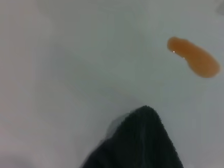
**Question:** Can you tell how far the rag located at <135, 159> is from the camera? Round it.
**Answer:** about 23 centimeters

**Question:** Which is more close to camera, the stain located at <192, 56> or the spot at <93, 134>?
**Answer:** the spot at <93, 134>

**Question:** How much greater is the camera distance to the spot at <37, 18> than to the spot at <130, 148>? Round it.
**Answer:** about 5 centimeters

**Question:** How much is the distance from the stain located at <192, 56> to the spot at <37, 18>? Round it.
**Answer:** about 15 centimeters

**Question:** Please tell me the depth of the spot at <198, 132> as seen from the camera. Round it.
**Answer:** about 28 centimeters

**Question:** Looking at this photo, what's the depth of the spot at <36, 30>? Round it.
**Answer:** about 28 centimeters

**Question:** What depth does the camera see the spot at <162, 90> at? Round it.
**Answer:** about 28 centimeters

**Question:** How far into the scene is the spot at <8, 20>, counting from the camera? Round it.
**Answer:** about 27 centimeters

